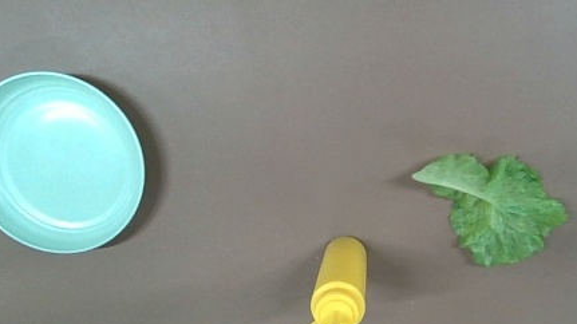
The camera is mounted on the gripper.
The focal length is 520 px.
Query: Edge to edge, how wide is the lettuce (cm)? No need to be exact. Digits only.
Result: 11
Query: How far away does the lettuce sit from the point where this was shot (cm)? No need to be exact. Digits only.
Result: 55
